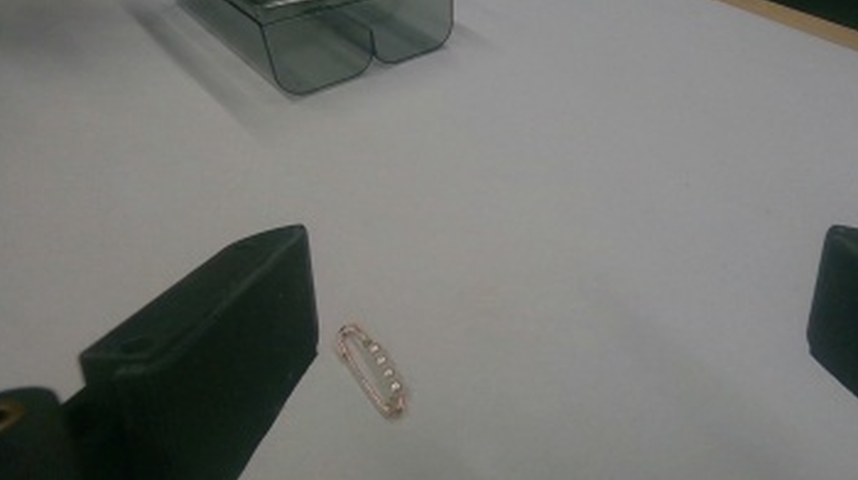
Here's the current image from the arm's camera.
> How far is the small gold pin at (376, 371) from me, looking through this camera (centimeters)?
17.5 centimeters.
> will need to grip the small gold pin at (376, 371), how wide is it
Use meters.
It's about 0.013 meters across.
